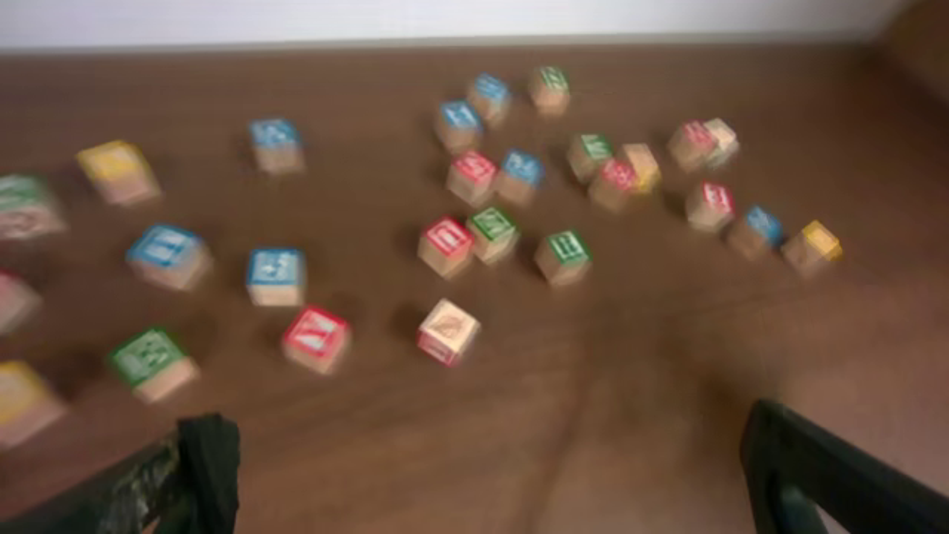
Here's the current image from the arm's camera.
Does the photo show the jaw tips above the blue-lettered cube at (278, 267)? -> No
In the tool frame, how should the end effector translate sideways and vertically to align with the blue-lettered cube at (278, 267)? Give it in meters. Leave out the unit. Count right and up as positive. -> -0.139, -0.077
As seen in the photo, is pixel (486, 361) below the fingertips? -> No
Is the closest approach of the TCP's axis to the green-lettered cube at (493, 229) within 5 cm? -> No
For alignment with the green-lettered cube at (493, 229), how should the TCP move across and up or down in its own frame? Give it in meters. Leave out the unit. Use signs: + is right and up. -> 0.015, -0.074
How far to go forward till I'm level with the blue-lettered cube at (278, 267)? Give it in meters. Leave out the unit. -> 0.233
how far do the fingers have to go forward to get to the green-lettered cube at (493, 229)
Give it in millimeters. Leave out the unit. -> 299
